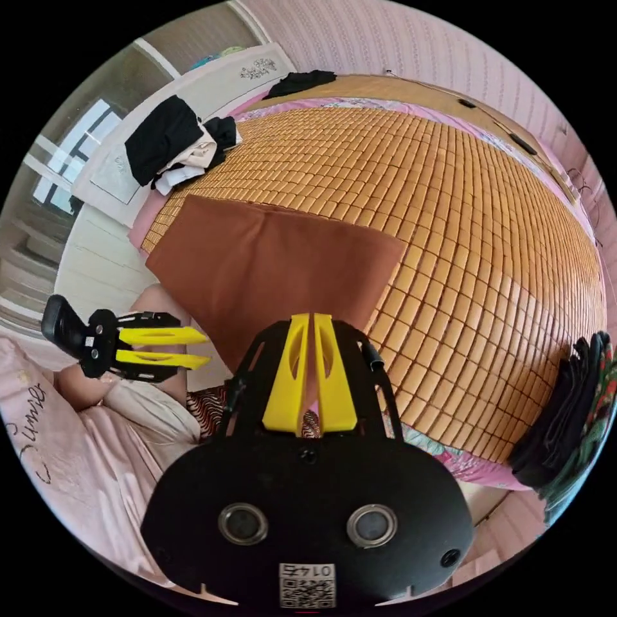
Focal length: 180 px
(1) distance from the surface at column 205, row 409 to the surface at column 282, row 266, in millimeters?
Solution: 373 mm.
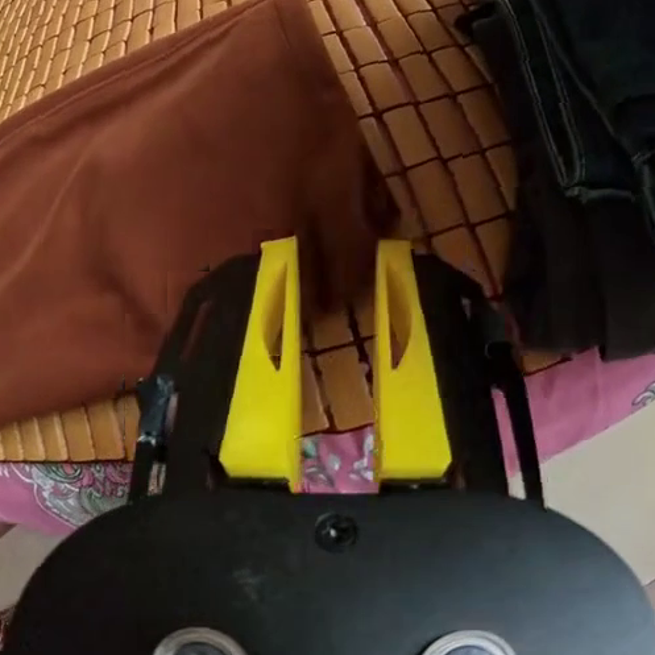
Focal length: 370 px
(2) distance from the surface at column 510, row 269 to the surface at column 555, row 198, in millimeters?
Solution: 41 mm.
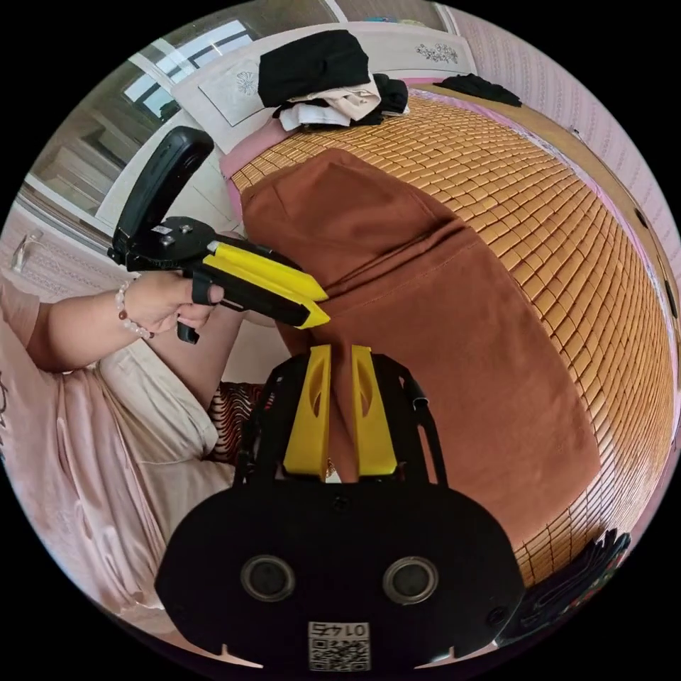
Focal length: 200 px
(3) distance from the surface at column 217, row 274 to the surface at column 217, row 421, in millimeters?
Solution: 278 mm.
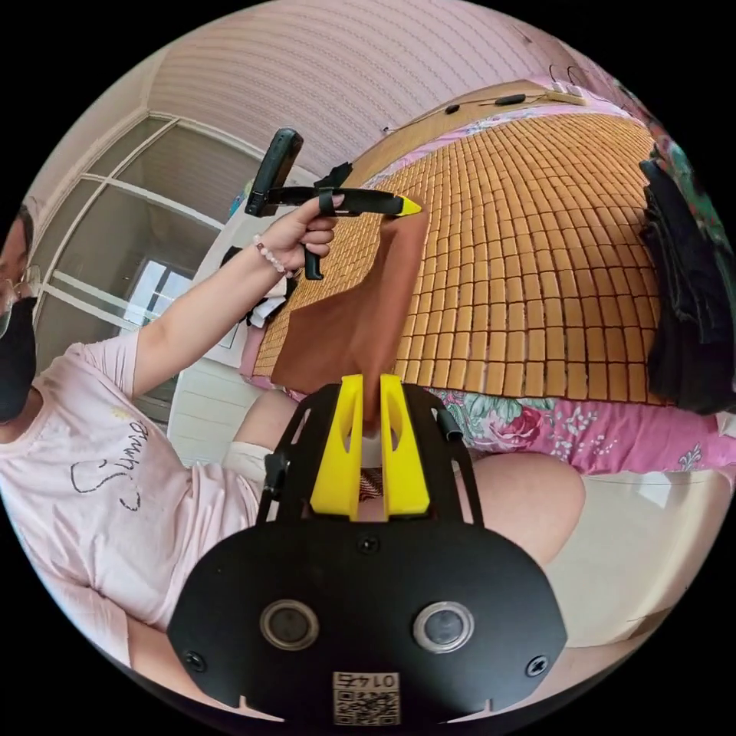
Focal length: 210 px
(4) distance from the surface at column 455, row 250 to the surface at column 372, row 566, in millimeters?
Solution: 389 mm.
